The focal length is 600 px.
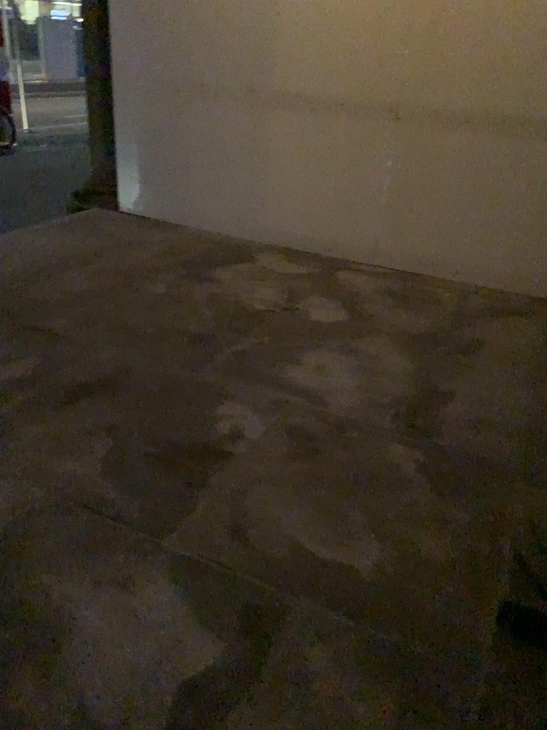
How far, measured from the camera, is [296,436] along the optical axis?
253 cm

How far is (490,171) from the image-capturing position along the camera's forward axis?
13.1 feet

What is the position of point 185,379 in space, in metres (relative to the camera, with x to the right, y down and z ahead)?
(-0.42, 0.11, 2.89)

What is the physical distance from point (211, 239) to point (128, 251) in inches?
28.0

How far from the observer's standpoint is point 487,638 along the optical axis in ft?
5.56

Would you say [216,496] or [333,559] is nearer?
[333,559]

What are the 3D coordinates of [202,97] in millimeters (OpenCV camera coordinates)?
(-541, -2005, 4660)

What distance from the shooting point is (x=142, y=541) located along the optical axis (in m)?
1.94

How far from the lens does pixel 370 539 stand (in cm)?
202

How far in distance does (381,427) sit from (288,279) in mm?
1822

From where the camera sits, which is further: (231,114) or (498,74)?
(231,114)

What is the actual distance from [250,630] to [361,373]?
162 cm

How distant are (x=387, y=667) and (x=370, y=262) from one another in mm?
3376

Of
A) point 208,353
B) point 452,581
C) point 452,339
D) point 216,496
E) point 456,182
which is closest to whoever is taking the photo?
point 452,581

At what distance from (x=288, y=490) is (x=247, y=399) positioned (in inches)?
25.6

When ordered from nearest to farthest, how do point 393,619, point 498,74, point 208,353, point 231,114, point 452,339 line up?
point 393,619, point 208,353, point 452,339, point 498,74, point 231,114

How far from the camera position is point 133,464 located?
2.28 metres

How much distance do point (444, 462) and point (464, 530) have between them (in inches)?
15.3

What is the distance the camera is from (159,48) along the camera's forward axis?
15.3ft

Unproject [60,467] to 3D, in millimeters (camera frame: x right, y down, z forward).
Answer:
(-787, 409, 2236)

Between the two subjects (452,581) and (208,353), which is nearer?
(452,581)

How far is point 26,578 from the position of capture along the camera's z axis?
1781 mm

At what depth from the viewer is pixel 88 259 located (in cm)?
427
